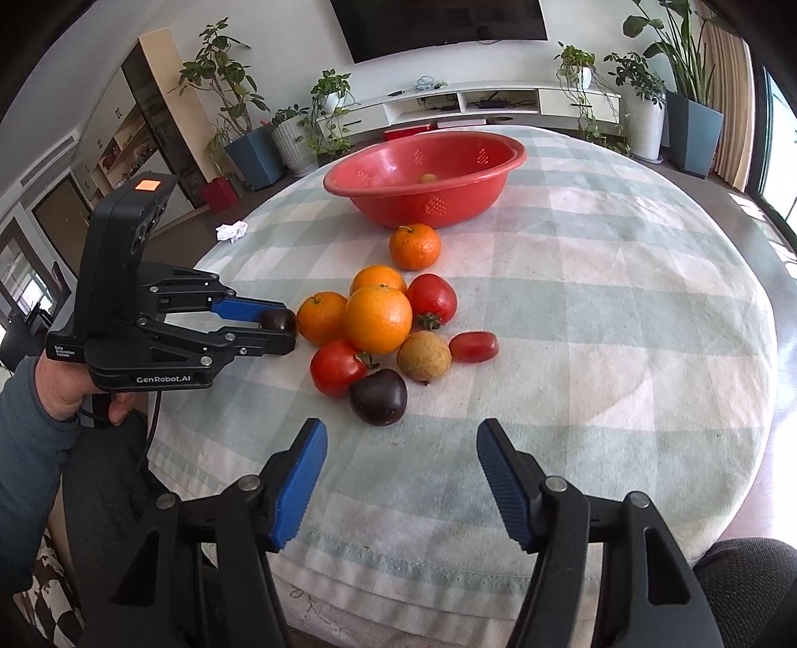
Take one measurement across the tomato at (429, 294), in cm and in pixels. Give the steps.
Physical span ≈ 3.3 cm
Edge pixels: (419, 275), (445, 323)
Span in the image = √((445 - 419)² + (323 - 275)²) = 55 px
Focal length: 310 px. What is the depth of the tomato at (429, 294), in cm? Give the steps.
Depth = focal length × physical span / span in the image = 310 × 3.3 / 55 = 18.6 cm
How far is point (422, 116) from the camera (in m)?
1.89
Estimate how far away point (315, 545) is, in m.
0.12
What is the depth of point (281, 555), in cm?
11.8
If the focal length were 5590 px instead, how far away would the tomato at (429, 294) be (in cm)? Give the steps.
Depth = focal length × physical span / span in the image = 5590 × 3.3 / 55 = 335.4 cm
